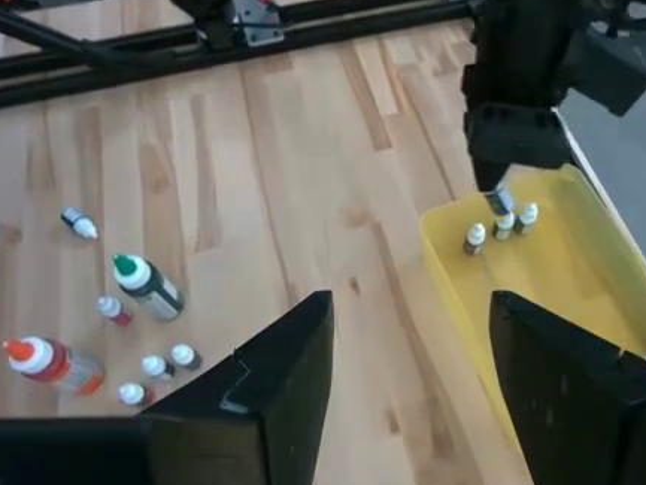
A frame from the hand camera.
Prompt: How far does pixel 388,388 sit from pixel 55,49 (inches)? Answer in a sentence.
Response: That's roughly 22.1 in.

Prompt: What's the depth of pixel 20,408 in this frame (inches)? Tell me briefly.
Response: Close to 19.6 in.

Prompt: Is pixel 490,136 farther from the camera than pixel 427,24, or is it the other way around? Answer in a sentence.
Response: I think pixel 427,24.

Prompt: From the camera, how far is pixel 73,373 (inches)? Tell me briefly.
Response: Roughly 18.0 in from the viewpoint.

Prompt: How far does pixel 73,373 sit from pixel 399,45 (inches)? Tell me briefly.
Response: Close to 22.2 in.

